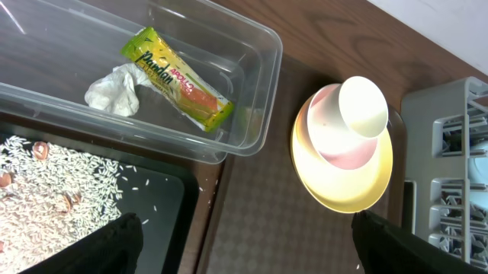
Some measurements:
Q: If I poke the right side of the white tissue, as seen in the image, does it move closer to the green-and-yellow wrapper?
A: no
Q: Suppose the picture is shown in a mirror. Does the white tissue then appear on the left?
A: no
Q: Of the white cup or the green-and-yellow wrapper, which one would someone be wrong to call the one on the right in this photo?
A: the green-and-yellow wrapper
Q: If the white cup were knocked straight sideways toward the farther of the photo's left and right edges, which edge would it head for, left or right?
A: left
